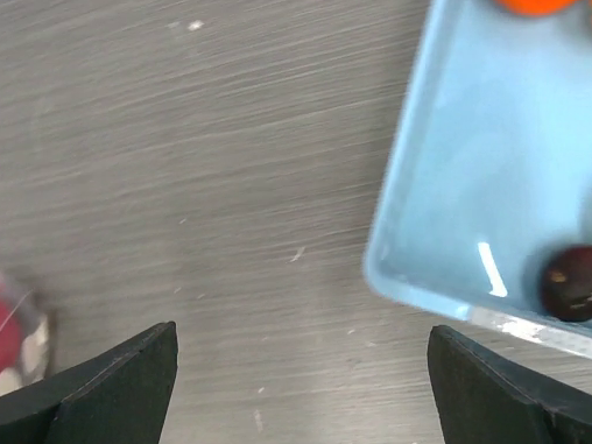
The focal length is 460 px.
(1) Would cropping away the right half of this picture keep the dark purple fruit near [582, 282] in view?
[a] yes
[b] no
Solution: b
(2) Would nudging the dark purple fruit near [582, 282] a little to the right in the camera's view make the gap between the dark purple fruit near [582, 282] and the gripper smaller or larger?
[a] larger
[b] smaller
Solution: a
